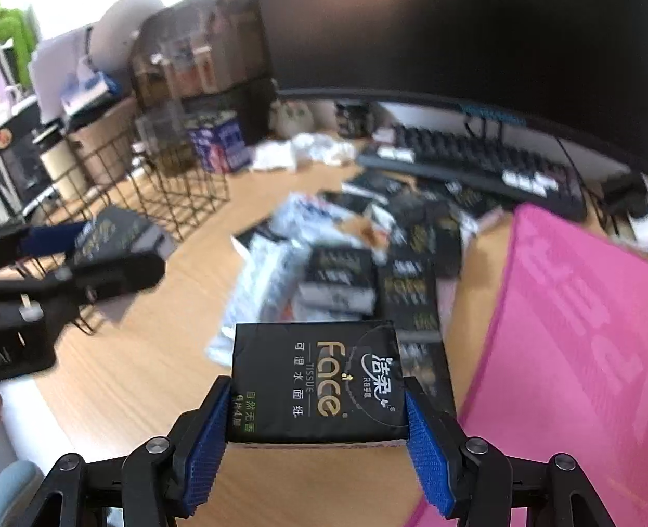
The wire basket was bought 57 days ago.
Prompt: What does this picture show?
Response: A robot gripper holds a small black tissue pack above a cluttered wooden desk, with more packs, a wire basket, a keyboard, a monitor and a bright pink item around it.

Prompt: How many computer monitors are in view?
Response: Just one

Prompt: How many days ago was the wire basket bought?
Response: The wire basket was bought 57 days ago.

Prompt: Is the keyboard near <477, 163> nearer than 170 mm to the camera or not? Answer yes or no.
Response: No.

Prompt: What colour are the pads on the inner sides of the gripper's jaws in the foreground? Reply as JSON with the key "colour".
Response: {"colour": "blue"}

